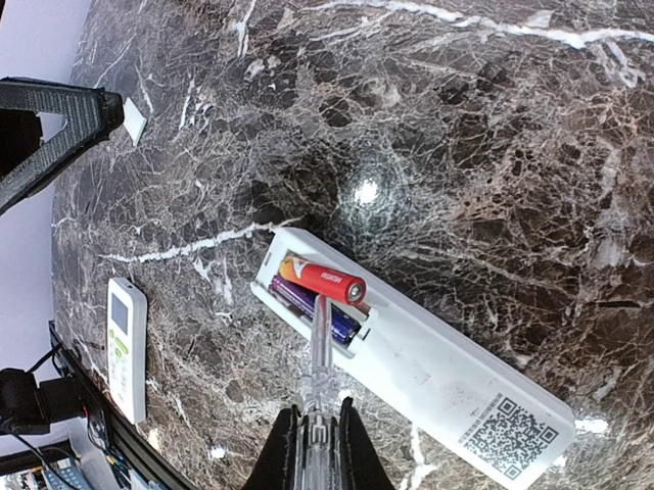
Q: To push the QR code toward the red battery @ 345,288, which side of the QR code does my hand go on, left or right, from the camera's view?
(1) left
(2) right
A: 2
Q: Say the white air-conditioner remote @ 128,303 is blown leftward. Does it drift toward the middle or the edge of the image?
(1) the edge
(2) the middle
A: 1
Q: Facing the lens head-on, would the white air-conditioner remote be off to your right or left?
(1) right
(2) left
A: 1
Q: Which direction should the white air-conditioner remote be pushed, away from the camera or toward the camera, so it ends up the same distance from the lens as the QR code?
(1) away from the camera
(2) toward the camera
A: 2
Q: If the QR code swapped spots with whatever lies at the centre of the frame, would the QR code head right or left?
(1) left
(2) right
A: 1
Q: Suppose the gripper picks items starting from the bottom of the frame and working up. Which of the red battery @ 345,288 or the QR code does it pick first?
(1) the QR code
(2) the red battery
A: 1
